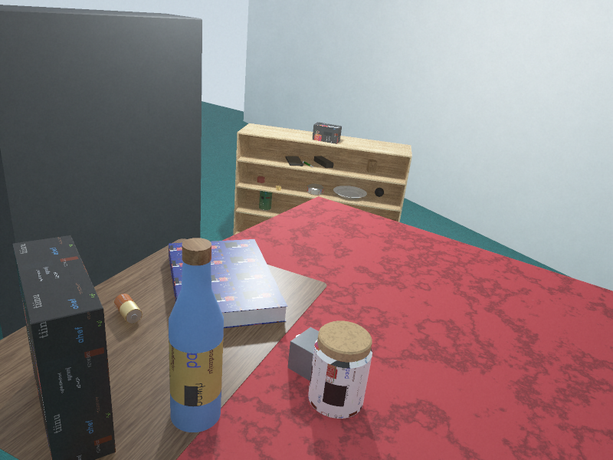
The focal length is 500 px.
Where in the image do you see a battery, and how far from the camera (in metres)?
(128, 308), 0.752 metres

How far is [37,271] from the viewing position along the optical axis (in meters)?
0.517

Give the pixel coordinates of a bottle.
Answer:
[195,343]

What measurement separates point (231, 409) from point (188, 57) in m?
1.700

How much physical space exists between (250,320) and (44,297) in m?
0.354

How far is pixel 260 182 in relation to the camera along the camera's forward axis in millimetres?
2640

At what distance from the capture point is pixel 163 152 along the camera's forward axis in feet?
6.720

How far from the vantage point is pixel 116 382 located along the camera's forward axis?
646 mm

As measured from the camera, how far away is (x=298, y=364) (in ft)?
2.257

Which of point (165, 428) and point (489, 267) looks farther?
point (489, 267)

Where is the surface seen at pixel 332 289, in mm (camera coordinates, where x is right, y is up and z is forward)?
(47, -108, 910)

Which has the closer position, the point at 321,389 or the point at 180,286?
the point at 321,389

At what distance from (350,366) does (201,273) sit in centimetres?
21.1

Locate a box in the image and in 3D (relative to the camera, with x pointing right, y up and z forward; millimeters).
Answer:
(67, 348), at (-224, -111, 467)

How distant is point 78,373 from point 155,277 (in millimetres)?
410

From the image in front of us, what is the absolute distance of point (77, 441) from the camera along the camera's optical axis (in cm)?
51.6

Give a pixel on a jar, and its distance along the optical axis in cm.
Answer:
(340, 369), 58.8 cm

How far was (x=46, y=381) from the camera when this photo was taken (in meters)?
0.469

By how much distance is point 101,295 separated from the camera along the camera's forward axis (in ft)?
2.691

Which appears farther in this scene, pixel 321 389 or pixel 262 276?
pixel 262 276

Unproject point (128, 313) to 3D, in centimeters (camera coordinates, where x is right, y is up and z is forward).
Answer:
(-26.6, -12.5, 74.7)
